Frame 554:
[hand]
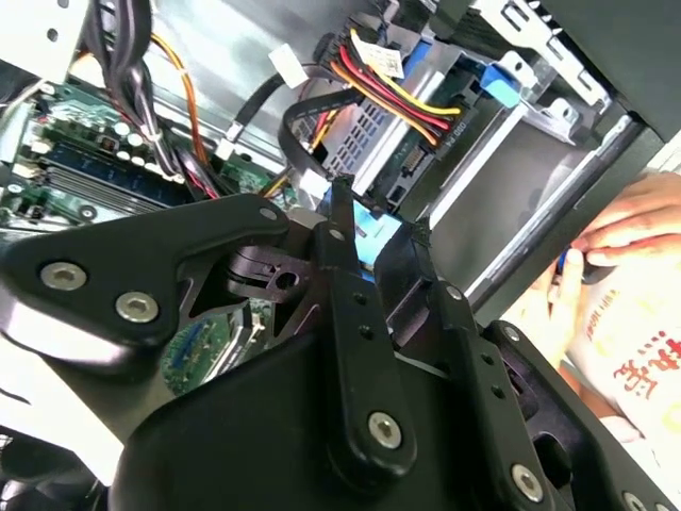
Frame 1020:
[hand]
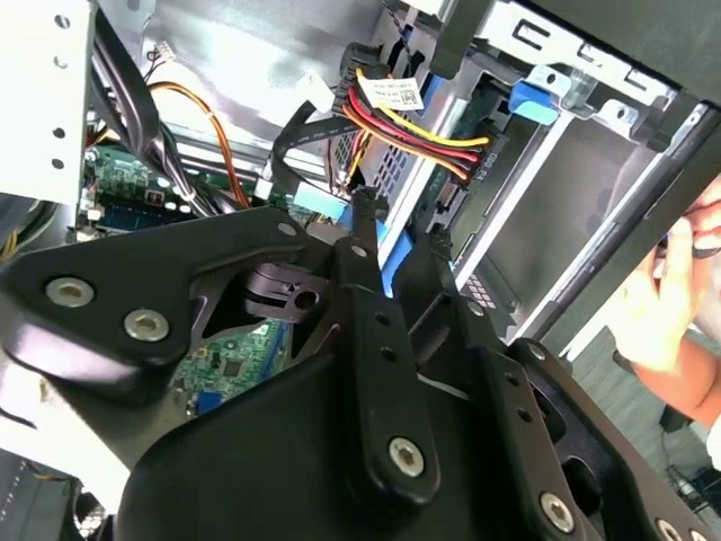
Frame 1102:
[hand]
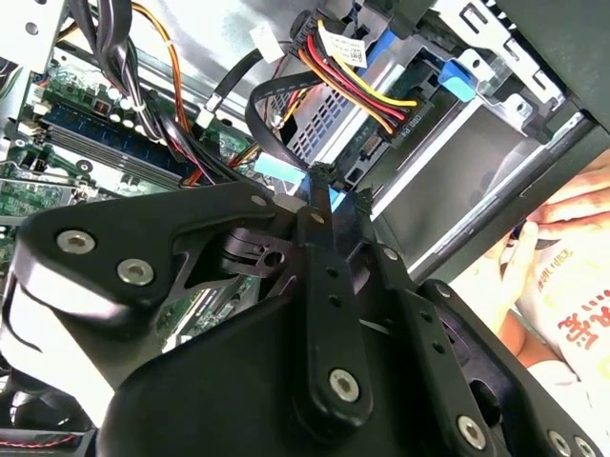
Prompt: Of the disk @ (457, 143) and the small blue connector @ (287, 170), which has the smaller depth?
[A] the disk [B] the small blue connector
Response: B

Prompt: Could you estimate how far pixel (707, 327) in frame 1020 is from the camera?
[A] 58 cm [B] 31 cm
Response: A

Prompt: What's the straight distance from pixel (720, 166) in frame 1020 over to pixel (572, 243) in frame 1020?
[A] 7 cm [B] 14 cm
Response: A

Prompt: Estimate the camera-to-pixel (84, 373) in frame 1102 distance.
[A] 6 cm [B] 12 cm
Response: A

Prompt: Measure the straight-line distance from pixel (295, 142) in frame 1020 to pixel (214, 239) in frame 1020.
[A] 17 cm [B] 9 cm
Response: A

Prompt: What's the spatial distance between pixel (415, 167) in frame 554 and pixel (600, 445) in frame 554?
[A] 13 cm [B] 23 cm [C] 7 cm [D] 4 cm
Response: A

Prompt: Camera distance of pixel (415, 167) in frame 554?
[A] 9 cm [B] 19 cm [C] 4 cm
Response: B

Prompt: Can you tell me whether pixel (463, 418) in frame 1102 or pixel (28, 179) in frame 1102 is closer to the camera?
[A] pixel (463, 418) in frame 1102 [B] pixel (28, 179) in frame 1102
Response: A

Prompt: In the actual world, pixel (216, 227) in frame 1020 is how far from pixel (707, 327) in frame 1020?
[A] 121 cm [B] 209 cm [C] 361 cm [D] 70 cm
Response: D

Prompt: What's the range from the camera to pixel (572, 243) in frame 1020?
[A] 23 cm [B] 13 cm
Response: A

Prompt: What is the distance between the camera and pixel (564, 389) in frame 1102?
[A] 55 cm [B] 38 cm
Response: A

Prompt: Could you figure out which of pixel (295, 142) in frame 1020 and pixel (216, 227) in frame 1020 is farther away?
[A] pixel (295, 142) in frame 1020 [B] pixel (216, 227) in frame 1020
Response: A

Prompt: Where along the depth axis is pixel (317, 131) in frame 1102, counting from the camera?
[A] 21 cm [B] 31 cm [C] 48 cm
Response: A

